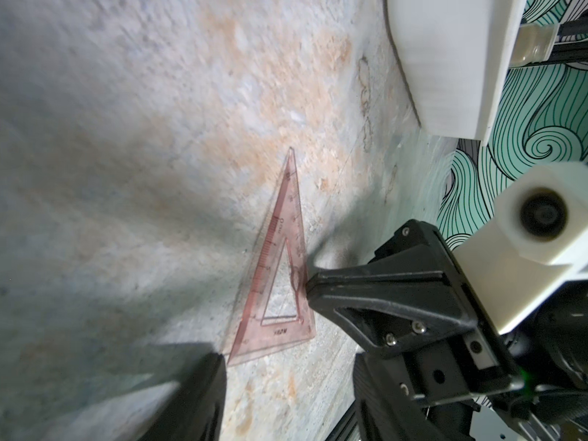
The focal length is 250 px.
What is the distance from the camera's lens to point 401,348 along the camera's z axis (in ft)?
0.525

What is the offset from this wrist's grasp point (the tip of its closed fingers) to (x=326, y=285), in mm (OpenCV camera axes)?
(20, -18, 43)

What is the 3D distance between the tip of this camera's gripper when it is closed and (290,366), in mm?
62

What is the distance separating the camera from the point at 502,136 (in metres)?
0.684

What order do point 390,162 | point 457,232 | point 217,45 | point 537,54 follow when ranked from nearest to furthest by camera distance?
point 217,45 < point 390,162 < point 537,54 < point 457,232

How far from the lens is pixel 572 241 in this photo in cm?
10.5

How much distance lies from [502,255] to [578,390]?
127mm

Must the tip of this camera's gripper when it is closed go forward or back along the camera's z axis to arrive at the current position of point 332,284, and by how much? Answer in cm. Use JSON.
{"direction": "forward", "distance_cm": 4.3}

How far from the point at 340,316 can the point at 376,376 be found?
0.232 ft

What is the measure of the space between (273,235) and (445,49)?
0.490 ft

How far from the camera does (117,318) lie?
0.063m

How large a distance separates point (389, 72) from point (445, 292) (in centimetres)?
14.0

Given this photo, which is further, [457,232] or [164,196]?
[457,232]

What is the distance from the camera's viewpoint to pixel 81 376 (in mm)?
58

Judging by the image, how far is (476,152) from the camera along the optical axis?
0.707m

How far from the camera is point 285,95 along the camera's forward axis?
0.312 feet

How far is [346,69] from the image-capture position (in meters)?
0.127

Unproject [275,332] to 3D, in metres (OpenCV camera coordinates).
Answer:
(-0.010, 0.054, 0.125)

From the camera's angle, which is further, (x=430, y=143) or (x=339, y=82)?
(x=430, y=143)

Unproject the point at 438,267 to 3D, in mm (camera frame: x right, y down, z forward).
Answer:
(86, 27, 149)

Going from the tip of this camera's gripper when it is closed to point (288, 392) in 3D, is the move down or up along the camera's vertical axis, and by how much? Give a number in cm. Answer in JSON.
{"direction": "down", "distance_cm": 4.9}

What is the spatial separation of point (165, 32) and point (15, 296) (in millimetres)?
62

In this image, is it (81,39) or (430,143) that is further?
(430,143)

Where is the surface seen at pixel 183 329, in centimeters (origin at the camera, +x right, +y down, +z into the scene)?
(-3.6, 3.3, 7.9)

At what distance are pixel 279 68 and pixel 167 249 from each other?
7.0 cm

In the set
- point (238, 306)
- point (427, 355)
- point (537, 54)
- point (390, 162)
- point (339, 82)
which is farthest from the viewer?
point (537, 54)

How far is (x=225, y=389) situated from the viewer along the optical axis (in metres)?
0.096
